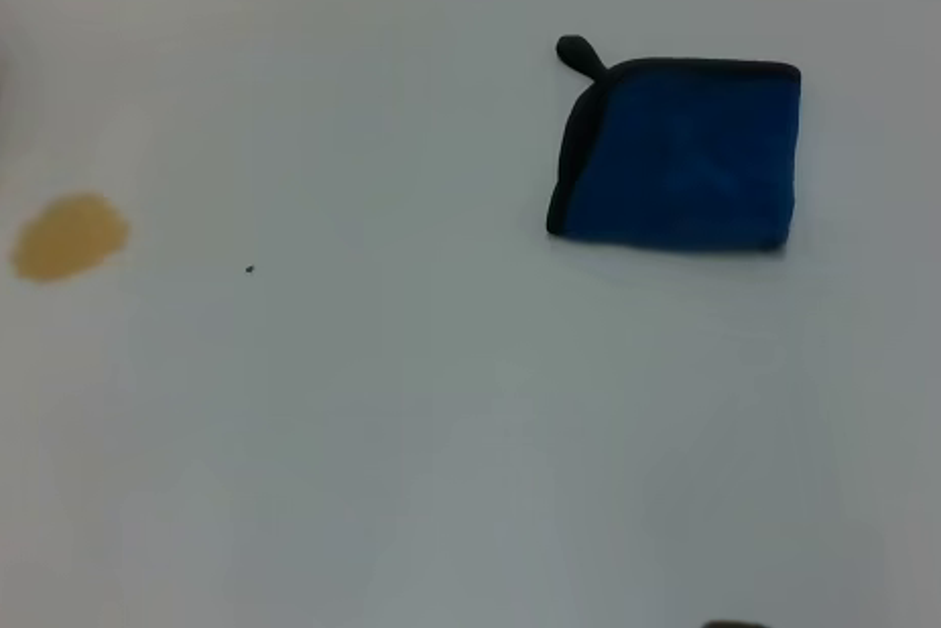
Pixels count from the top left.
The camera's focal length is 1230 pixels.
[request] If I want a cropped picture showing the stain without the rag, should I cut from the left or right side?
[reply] Right
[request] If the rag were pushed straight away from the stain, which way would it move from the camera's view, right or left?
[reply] Right
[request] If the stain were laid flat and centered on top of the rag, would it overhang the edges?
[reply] No
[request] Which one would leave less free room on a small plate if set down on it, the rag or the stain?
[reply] The rag
